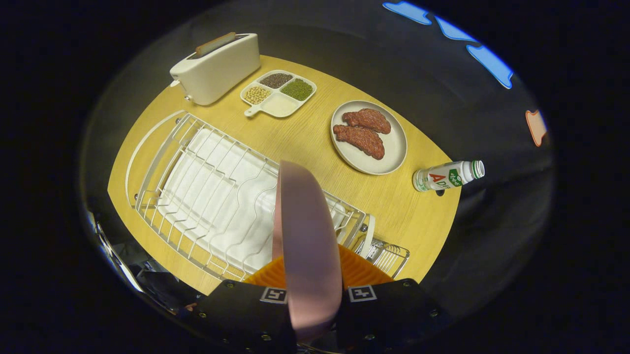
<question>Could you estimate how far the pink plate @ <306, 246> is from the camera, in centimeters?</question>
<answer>7.4 cm</answer>
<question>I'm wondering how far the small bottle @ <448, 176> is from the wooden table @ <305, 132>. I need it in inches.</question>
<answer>12.7 in</answer>
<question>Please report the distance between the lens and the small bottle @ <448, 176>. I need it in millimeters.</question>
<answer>257 mm</answer>
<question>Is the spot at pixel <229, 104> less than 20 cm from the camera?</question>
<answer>no</answer>
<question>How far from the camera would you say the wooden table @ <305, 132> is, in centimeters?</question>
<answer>32.7 cm</answer>
